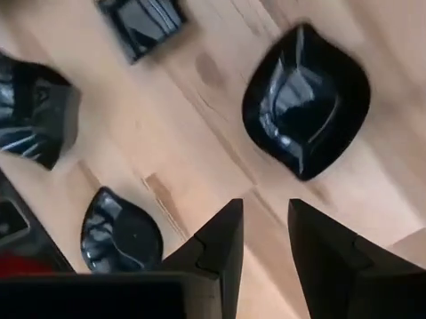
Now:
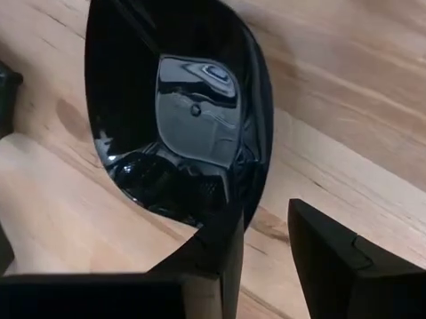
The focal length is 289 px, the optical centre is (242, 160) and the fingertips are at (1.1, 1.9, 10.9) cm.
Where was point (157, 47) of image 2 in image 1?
[300, 62]
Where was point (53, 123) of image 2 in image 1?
[188, 64]
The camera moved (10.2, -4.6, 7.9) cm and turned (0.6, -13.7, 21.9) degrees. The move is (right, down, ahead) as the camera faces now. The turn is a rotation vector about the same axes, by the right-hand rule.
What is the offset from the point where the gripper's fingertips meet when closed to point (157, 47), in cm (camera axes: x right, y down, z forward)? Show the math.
Same point in image 1: (300, 62)
Lens distortion: small
With the camera's turn undone = (300, 62) rotated by (-0.6, 13.7, -21.9) degrees = (330, 30)
Parallax in x = 330 − 157 = 173 px
Pixels from centre = 330 − 242 = 88 px
Depth = (focal length × move right − pixels from centre × move ahead) ÷ parallax = (289 × 10.2 − 88 × 7.9) ÷ 173 = (2947.8 − 695.2) ÷ 173 = 2252.6 ÷ 173 = 13.0 cm
Right of the camera = (x − centre x) × depth ÷ focal length = (157 − 242) × 13.0 ÷ 289 = -3.8 cm
Down from the camera = (y − centre y) × depth ÷ focal length = (47 − 160) × 13.0 ÷ 289 = -5.1 cm
Offset = (right, down, depth) − fingertips = (-3.8, -5.1, 13.0) − (1.1, 1.9, 10.9) = (-4.9, -7.0, 2.1) cm
Between the fingers? no
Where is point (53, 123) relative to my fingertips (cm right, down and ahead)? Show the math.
Same point in image 1: (188, 64)
Lens distortion: small
With the camera's turn undone = (188, 64) rotated by (-0.6, 13.7, -21.9) degrees = (226, 83)
Parallax in x = 226 − 53 = 173 px
Pixels from centre = 226 − 242 = -16 px
Depth = (focal length × move right − pixels from centre × move ahead) ÷ parallax = (289 × 10.2 − (-16) × 7.9) ÷ 173 = (2947.8 − (-126.4)) ÷ 173 = 3074.2 ÷ 173 = 17.8 cm
Right of the camera = (x − centre x) × depth ÷ focal length = (53 − 242) × 17.8 ÷ 289 = -11.6 cm
Down from the camera = (y − centre y) × depth ÷ focal length = (123 − 160) × 17.8 ÷ 289 = -2.3 cm
Offset = (right, down, depth) − fingertips = (-11.6, -2.3, 17.8) − (1.1, 1.9, 10.9) = (-12.7, -4.2, 6.9) cm
Between the fingers? no
